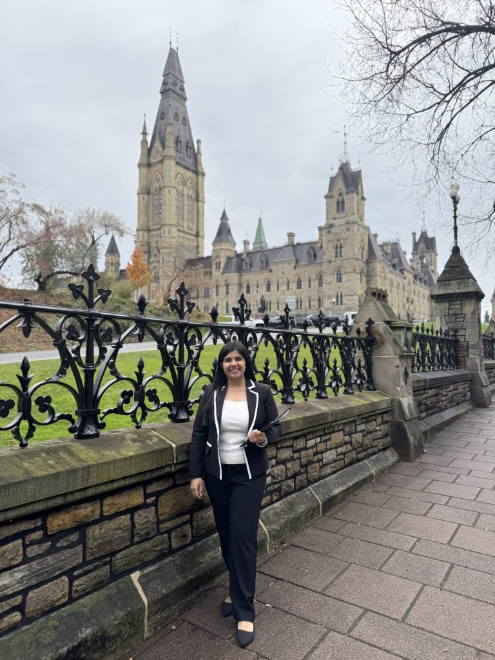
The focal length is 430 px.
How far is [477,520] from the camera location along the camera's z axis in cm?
440

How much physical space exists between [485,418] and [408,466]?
531 cm

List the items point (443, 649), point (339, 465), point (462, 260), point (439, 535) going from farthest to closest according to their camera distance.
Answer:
point (462, 260), point (339, 465), point (439, 535), point (443, 649)

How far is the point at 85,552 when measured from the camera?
2506 mm

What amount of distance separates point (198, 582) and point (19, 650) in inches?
49.3

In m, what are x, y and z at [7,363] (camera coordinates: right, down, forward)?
(-6.38, 0.88, 11.29)

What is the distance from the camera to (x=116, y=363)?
10.1 m

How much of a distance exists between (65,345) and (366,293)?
5.70 m

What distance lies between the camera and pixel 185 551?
314cm

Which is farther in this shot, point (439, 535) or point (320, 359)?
point (320, 359)

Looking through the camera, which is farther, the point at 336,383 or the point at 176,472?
the point at 336,383

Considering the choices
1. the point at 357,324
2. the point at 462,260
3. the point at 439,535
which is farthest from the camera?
the point at 462,260

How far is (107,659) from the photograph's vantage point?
2.44 metres

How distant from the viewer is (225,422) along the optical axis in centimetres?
285

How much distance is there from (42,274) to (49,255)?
5.72 meters

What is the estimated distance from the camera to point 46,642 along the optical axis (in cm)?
219

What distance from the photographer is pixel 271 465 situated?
4.04 meters

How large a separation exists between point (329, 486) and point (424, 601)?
188cm

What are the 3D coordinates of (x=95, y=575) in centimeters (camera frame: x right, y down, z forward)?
(-91, 147, 254)

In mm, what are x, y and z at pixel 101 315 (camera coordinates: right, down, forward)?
(-967, -96, 2816)

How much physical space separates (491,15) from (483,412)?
30.2 ft

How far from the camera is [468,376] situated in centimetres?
1197

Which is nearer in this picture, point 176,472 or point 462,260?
point 176,472
